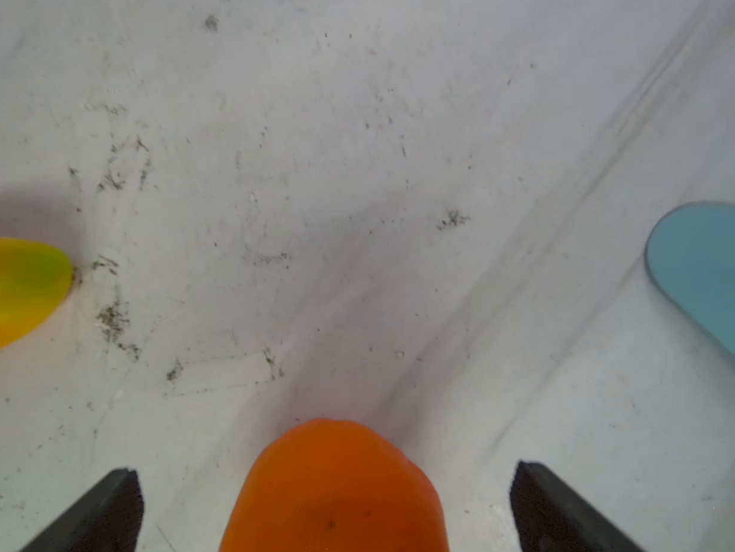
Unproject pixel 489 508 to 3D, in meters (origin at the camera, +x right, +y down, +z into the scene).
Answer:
(0.047, 0.086, 0.171)

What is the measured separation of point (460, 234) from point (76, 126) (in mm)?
187

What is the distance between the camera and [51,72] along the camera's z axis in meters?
0.178

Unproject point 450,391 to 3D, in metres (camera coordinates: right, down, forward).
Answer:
(0.033, 0.044, 0.174)

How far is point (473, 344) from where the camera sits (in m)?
0.176

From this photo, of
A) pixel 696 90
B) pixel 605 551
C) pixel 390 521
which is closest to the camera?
pixel 605 551

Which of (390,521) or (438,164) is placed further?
(438,164)

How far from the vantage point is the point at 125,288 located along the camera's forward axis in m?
0.171

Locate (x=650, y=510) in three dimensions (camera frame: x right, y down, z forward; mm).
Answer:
(108, 85, 173)

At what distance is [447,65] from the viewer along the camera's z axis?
18.5 cm

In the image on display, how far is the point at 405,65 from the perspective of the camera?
0.185 m

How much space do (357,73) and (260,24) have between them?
0.053 m

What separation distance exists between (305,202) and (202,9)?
105 mm

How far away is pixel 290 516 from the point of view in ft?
0.369

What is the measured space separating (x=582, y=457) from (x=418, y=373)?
0.231 ft

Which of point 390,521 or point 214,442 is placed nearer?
point 390,521

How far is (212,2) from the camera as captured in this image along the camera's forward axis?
0.184 meters

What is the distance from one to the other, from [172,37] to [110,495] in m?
0.188

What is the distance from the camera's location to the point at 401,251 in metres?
0.178

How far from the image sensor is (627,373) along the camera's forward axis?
6.99 inches

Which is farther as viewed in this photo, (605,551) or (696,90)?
(696,90)

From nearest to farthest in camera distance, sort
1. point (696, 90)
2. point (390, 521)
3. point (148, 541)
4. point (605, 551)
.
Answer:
point (605, 551) < point (390, 521) < point (148, 541) < point (696, 90)

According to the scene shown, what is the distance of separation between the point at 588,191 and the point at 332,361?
13.0 centimetres
